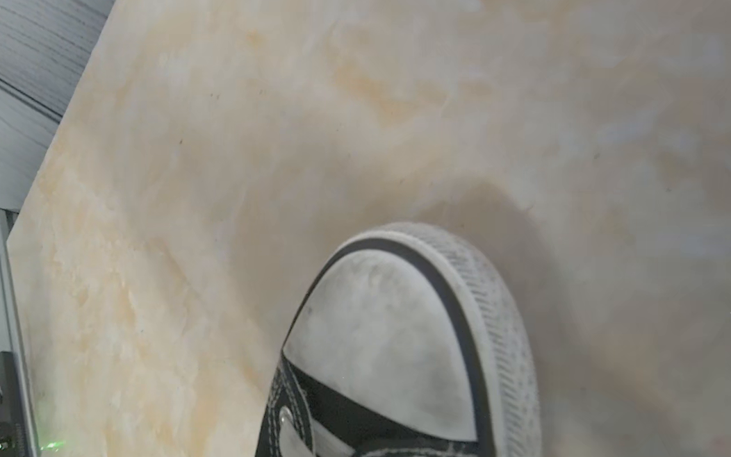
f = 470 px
**Question:** I need to know: is point (432, 385) over 250 mm from the camera?
[A] No [B] Yes
**Answer:** [A]

**Question:** which of point (495, 42) and point (480, 396) does the camera see from farther away
[A] point (480, 396) [B] point (495, 42)
**Answer:** [B]

**Question:** Point (686, 313) vs point (110, 360), which is nearer the lens?
[A] point (110, 360) [B] point (686, 313)
**Answer:** [B]

**Question:** Hey, which is nearer the camera, point (151, 175) or point (689, 16)?
[A] point (689, 16) [B] point (151, 175)
**Answer:** [A]

